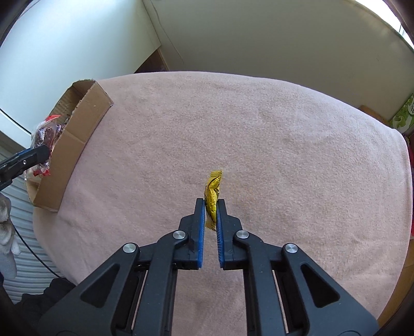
Relative to the camera, point 109,70 sits at a depth of 40 cm.
Relative to the camera, point 181,259 sits at a depth of 6 cm.
Relative to the camera, the yellow candy @ 212,199 sits at a depth of 12 cm.
Relative to the camera, point 120,40 sits at a depth of 38 cm.
Relative to the camera, the pink cloth @ 258,129 sits at a depth of 18 cm.
